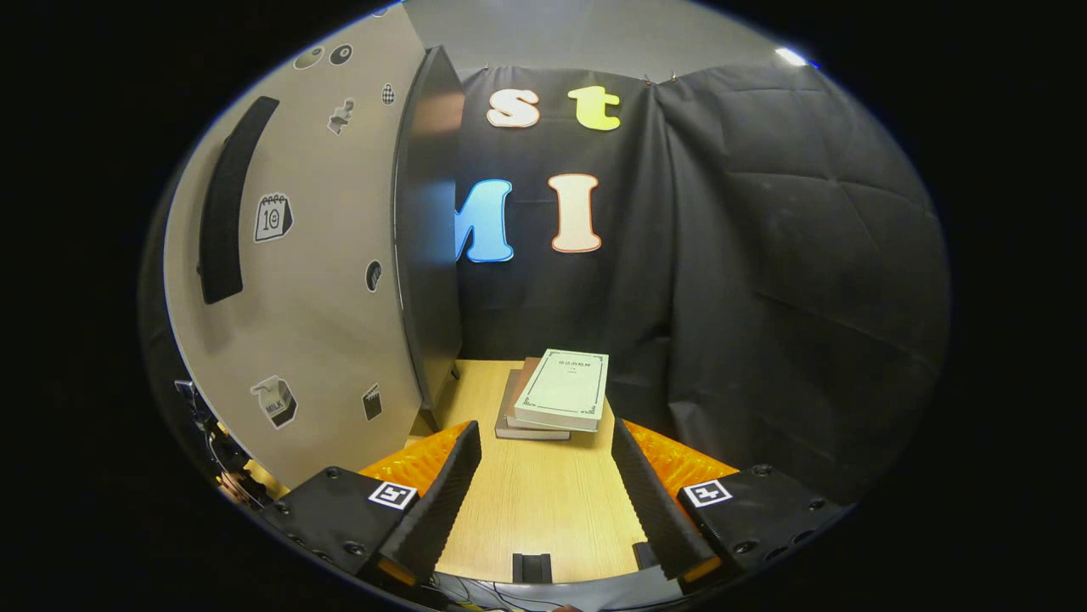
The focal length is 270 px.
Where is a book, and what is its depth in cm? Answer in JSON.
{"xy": [560, 402], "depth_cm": 49.1}
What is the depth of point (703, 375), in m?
0.698
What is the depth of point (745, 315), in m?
0.578
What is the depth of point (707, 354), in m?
0.687
